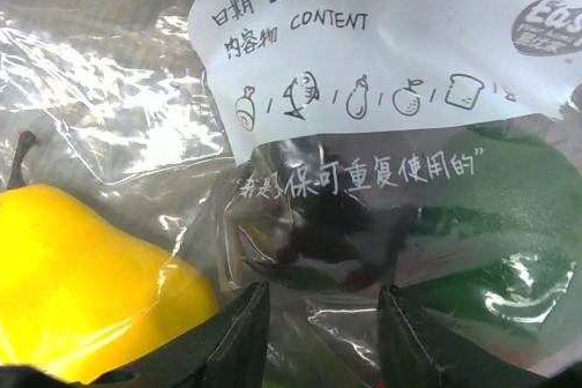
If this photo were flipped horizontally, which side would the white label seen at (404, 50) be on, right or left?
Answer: left
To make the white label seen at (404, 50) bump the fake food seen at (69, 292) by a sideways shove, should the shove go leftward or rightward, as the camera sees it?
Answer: leftward
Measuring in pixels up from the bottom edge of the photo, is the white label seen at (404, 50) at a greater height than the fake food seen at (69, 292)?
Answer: yes
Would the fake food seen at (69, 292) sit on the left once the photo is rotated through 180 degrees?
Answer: no
